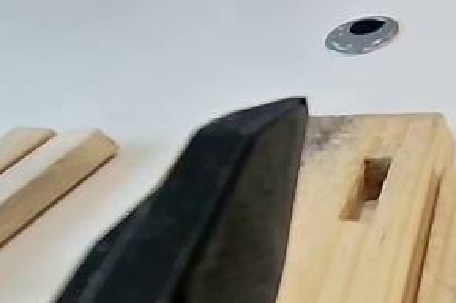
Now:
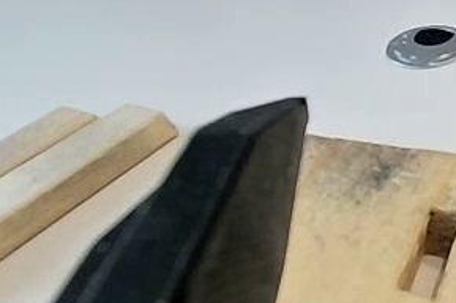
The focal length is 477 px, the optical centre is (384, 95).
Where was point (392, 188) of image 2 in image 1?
[332, 148]
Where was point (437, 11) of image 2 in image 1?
[370, 4]
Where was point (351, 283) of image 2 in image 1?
[300, 223]
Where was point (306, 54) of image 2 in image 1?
[251, 55]
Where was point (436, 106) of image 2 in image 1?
[371, 83]
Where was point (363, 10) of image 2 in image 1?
[302, 11]
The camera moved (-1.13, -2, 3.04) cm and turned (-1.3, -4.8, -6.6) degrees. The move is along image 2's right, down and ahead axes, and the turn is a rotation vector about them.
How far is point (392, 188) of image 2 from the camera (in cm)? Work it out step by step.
Same point in image 1: (332, 148)
Lens distortion: small
Without the rotation = (332, 148) rotated by (1.3, 4.8, 6.6) degrees = (367, 133)
Shift in y = 133 − 188 = -55 px
Pixels from centre = 133 − 95 = 38 px
Depth = (focal length × move down − pixels from centre × move ahead) / shift = (477 × (-2) − 38 × 3.04) / (-55) = (-954 − 115.52) / (-55) = -1069.52 / (-55) = 19.4 cm
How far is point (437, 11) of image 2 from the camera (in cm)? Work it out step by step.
Same point in image 1: (370, 4)
Lens distortion: small
Without the rotation = (370, 4) rotated by (1.3, 4.8, 6.6) degrees = (421, -6)
Shift in y = -6 − 11 = -17 px
Pixels from centre = -6 − 95 = -101 px
Depth = (focal length × move down − pixels from centre × move ahead) / shift = (477 × (-2) − (-101) × 3.04) / (-17) = (-954 − (-307.04)) / (-17) = -646.96 / (-17) = 38.1 cm
